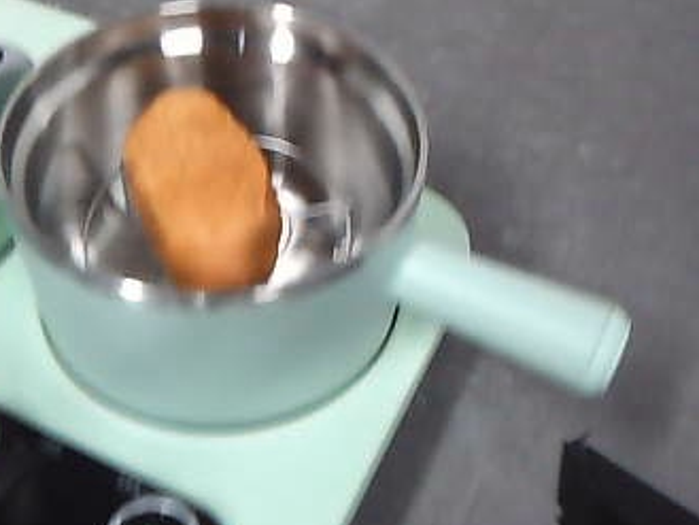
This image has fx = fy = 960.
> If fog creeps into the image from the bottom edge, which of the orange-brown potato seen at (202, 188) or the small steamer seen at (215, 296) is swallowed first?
the small steamer
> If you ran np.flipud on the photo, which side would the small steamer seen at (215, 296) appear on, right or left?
left
